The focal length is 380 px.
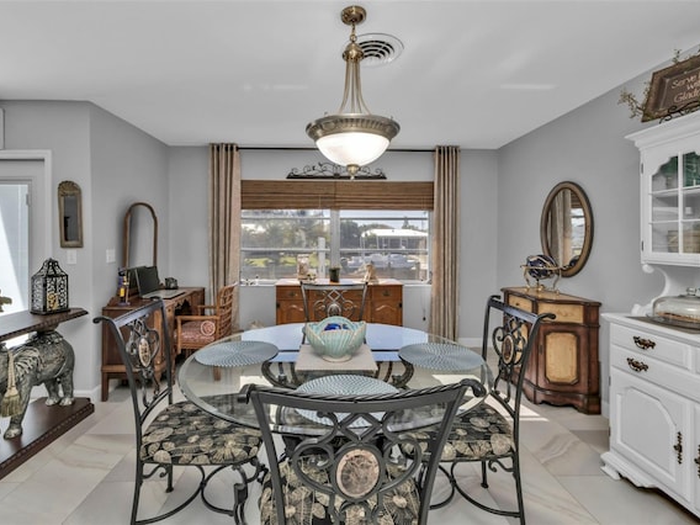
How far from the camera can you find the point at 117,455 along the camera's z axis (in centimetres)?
239

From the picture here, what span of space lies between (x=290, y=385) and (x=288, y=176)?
3518 millimetres

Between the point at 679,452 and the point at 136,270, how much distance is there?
417cm

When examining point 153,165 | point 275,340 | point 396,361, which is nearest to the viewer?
point 396,361

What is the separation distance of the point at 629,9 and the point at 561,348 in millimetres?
2293

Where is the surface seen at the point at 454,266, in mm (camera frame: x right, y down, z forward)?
(1291, 53, 4789)

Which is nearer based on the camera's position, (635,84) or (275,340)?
(275,340)

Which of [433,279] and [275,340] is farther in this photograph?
[433,279]

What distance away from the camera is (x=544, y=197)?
3.92 m

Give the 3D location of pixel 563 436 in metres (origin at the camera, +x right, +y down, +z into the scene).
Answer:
(1.47, 1.20, 2.67)

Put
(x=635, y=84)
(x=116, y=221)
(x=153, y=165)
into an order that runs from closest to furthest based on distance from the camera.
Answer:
(x=635, y=84) → (x=116, y=221) → (x=153, y=165)

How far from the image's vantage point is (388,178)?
4.87 meters

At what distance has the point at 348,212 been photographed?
4.96 meters

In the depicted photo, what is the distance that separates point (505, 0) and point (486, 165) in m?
3.18

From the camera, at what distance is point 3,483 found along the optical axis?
2.09 m

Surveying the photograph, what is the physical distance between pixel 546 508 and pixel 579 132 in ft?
9.59

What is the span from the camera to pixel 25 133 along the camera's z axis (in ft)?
10.2

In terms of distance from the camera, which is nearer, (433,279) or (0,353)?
(0,353)

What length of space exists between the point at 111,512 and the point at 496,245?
4.59 m

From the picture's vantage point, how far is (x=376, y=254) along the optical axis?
5031 millimetres

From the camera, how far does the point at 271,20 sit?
2027mm

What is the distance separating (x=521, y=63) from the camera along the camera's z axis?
2531 mm

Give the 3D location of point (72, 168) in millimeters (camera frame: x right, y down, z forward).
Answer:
(-2316, -785, 3137)
